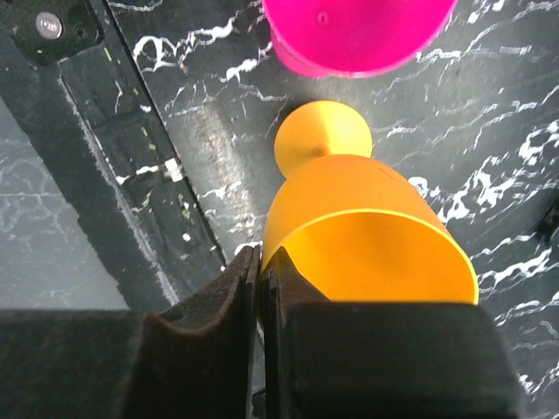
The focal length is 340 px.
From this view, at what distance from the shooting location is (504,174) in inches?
13.18

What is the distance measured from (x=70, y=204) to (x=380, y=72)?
0.316m

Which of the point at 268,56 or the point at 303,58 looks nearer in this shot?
the point at 303,58

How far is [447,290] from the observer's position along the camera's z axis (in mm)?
138

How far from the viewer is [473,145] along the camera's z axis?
1.063ft

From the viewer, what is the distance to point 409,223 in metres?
0.162

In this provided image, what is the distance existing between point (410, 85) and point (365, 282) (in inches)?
8.24

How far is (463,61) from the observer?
298 millimetres

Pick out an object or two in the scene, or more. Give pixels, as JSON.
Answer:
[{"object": "orange wine glass", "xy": [366, 231]}]

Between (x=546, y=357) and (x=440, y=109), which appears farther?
(x=546, y=357)

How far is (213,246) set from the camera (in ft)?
1.166

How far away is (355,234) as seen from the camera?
19.2 centimetres

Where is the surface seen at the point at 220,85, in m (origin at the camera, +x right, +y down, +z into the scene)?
(-0.052, -0.111, 0.300)

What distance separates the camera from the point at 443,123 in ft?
1.038

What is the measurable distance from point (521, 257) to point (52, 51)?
0.495 metres

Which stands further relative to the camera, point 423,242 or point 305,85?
point 305,85

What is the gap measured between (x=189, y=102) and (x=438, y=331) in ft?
1.009

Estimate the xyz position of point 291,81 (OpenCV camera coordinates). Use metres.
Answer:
(0.010, -0.115, 0.300)
